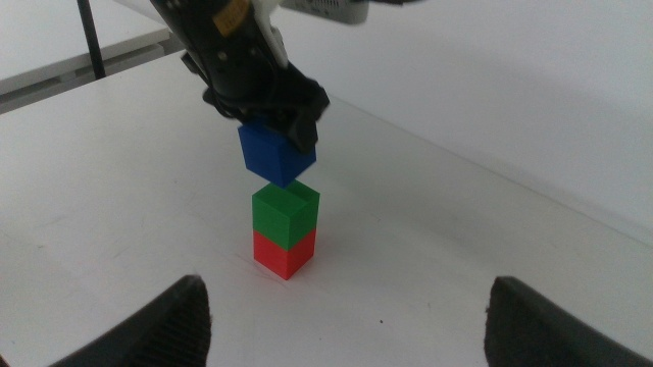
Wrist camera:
If this photo were turned upside down, which would then appear lower in it: the dark pole at (89,18) or the green cube at (284,207)? Answer: the dark pole
Which has fewer pixel columns between it and the image's right edge: the dark pole at (89,18) or the green cube at (284,207)? Answer: the green cube
Would a camera move just long enough to touch the dark pole at (89,18) be too short to touch the green cube at (284,207)? Answer: no
